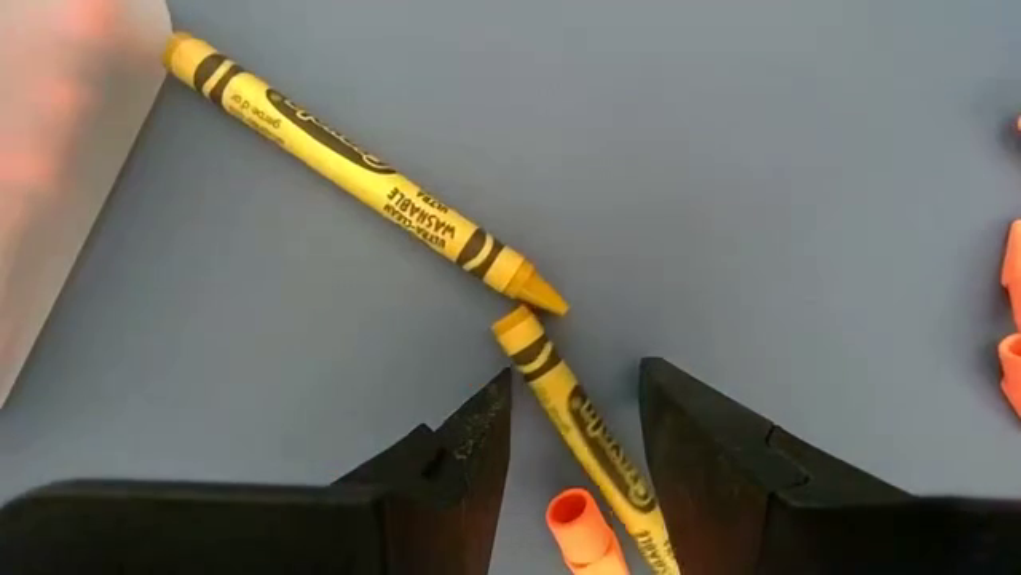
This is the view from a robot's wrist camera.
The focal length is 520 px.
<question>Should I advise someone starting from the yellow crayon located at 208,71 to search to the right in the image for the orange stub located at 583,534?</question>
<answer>Yes</answer>
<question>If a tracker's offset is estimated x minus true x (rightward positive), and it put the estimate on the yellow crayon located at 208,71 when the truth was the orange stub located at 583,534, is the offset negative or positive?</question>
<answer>Negative</answer>
